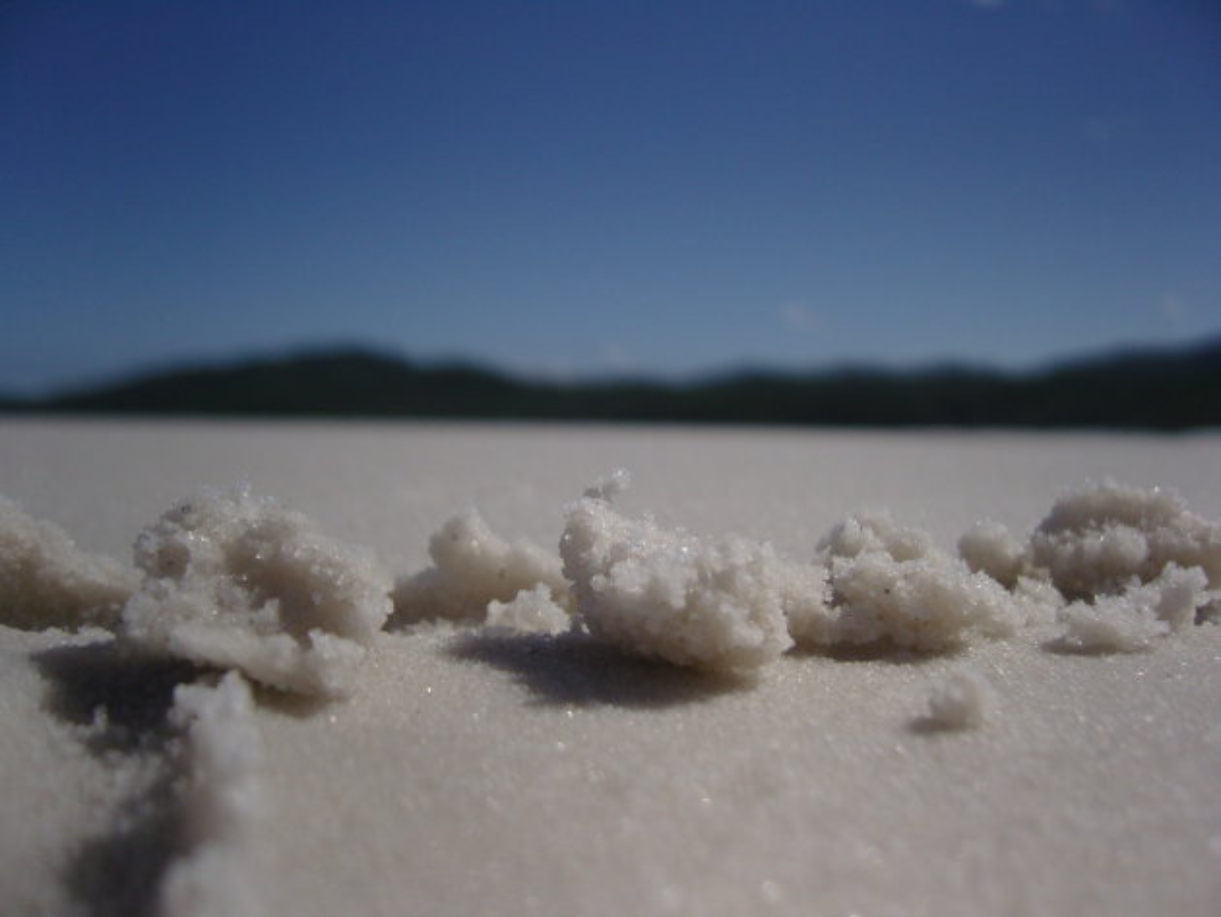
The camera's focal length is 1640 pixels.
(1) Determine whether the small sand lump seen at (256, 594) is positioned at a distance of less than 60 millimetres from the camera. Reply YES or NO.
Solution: NO
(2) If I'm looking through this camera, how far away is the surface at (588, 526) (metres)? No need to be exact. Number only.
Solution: 0.13
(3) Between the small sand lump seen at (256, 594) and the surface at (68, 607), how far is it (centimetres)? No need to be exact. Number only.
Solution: 2
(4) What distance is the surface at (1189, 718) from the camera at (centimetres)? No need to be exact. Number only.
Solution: 12
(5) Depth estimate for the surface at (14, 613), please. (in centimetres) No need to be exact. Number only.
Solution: 14
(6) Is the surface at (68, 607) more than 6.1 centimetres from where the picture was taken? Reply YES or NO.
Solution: YES
